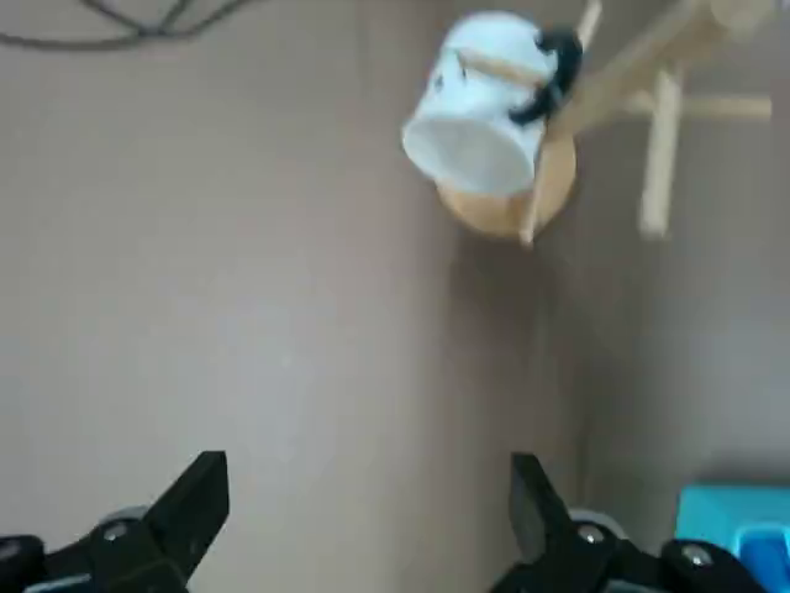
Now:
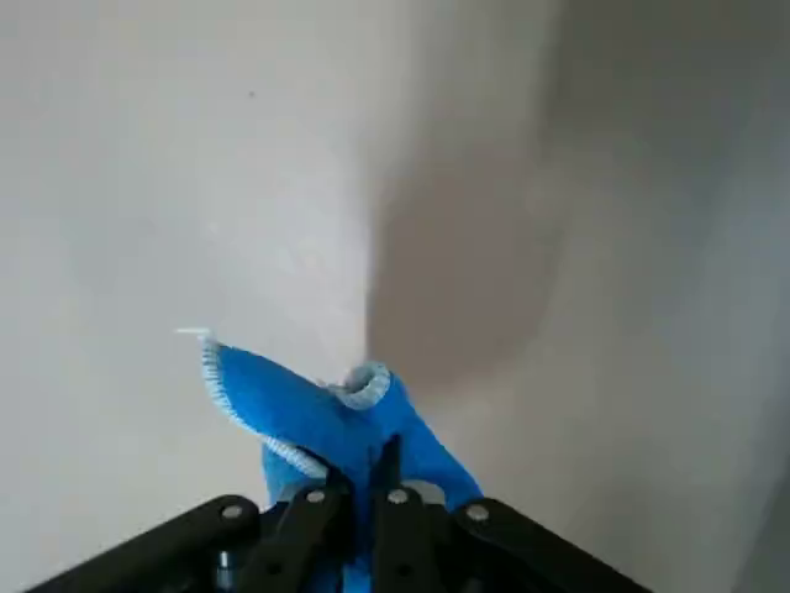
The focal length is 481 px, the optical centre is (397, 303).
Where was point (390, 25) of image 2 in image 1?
[375, 252]
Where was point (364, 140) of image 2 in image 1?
[362, 300]
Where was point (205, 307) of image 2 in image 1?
[275, 383]
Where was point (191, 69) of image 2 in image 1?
[282, 268]
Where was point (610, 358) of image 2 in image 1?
[485, 403]
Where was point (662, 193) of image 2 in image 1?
[498, 322]
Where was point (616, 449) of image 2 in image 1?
[494, 454]
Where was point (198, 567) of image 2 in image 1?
on the gripper
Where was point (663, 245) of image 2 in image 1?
[502, 345]
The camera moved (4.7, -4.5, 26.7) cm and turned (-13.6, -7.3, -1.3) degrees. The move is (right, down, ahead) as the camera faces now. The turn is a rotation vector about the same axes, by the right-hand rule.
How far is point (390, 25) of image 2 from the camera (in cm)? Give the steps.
Same point in image 1: (375, 252)
Lens distortion: small
Without the rotation = (375, 252) rotated by (13.6, 7.3, 1.3) degrees = (440, 131)
Parallax in y = 131 − 25 = 106 px
Pixels from centre = 131 − 303 = -172 px
Depth = (focal length × move down − pixels from centre × move ahead) ÷ parallax = (481 × (-4.5) − (-172) × 26.7) ÷ 106 = (-2164.5 − (-4592.4)) ÷ 106 = 2427.9 ÷ 106 = 22.9 cm
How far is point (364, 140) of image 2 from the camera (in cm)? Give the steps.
Same point in image 1: (362, 300)
Lens distortion: small
Without the rotation = (362, 300) rotated by (13.6, 7.3, 1.3) degrees = (425, 183)
Parallax in x = 425 − 364 = 61 px
Pixels from centre = 425 − 397 = 28 px
Depth = (focal length × move right − pixels from centre × move ahead) ÷ parallax = (481 × 4.7 − 28 × 26.7) ÷ 61 = (2260.7 − 747.6) ÷ 61 = 1513.1 ÷ 61 = 24.8 cm
